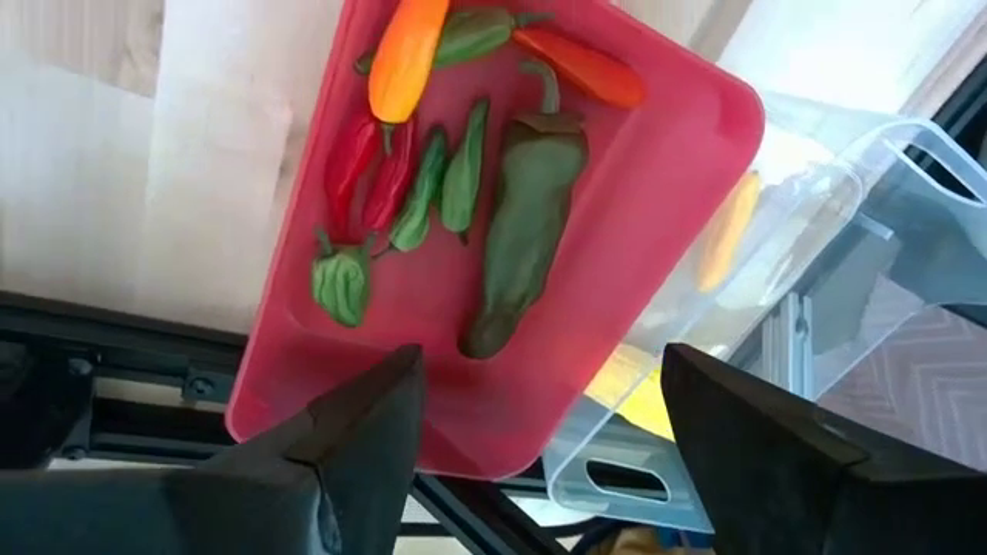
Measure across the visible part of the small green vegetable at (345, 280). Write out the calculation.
Real size ≈ 2.2 cm
Edge pixels: (312, 275), (368, 284)
Size in pixels = √((368 - 312)² + (284 - 275)²) = 57 px
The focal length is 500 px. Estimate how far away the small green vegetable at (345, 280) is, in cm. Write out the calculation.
Distance = focal length · real size / size in pixels = 500 · 2.2 / 57 = 19.3 cm
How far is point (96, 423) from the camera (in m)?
0.223
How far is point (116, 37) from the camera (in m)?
0.161
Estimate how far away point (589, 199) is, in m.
0.221
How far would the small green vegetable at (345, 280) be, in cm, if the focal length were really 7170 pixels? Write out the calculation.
Distance = focal length · real size / size in pixels = 7170 · 2.2 / 57 = 276.7 cm
